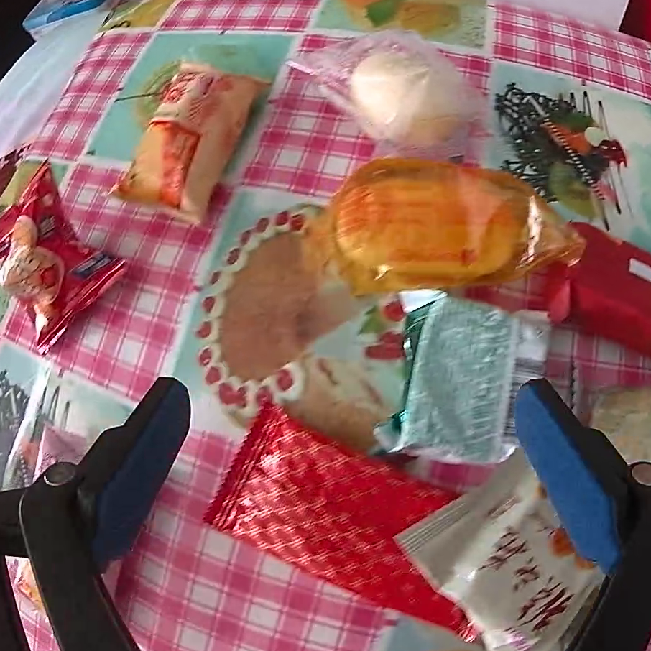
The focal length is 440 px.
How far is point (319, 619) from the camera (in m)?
0.137
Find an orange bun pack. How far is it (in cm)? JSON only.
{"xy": [445, 230], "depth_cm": 16.2}
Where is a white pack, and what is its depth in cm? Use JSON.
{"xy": [516, 568], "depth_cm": 11.8}
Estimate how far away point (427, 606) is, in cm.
13.0
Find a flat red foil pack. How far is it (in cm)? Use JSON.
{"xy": [330, 508], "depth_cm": 15.1}
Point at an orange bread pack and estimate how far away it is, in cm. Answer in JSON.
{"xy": [186, 135], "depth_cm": 20.4}
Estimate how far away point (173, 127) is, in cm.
20.1
